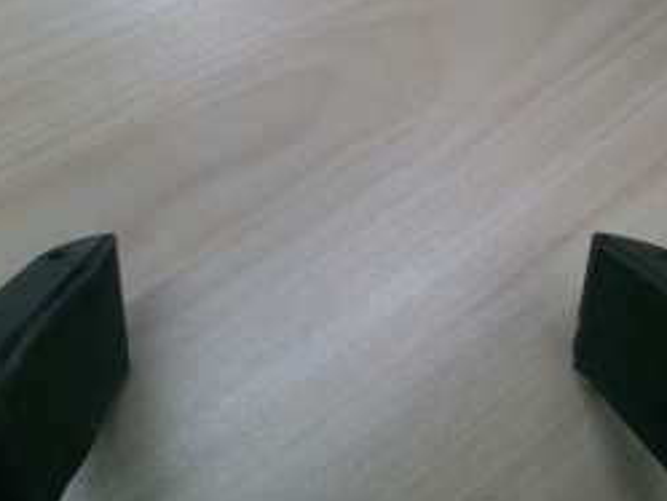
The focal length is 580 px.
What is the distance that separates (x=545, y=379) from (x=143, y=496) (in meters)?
0.07

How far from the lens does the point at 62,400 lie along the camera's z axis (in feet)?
0.23

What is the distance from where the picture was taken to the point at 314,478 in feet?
0.32

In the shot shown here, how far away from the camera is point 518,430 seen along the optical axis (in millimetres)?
102

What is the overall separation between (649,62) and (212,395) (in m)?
0.13

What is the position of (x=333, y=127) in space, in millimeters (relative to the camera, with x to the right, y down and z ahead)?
(0, -27, 129)

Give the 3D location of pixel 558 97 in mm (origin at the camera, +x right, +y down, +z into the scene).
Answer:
(52, -35, 137)

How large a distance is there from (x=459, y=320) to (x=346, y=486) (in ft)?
0.12

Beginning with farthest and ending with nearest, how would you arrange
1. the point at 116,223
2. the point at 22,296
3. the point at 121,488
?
the point at 116,223, the point at 121,488, the point at 22,296

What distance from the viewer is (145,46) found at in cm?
13.7

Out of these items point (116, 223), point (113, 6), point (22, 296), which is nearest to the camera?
point (22, 296)

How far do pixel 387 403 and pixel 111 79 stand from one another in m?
0.10

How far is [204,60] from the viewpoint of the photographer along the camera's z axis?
13.6 cm

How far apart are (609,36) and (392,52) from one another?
5.5 centimetres

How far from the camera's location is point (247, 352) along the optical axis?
0.10 metres

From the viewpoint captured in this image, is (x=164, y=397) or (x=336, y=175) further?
(x=336, y=175)

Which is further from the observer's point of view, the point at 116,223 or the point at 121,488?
the point at 116,223

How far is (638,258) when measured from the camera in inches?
3.23

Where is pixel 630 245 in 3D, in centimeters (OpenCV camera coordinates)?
(4.3, -0.1, 8.7)

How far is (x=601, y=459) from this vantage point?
10.1 centimetres

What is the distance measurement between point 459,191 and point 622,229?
0.03 m

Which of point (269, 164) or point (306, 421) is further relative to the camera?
point (269, 164)

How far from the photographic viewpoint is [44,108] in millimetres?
127
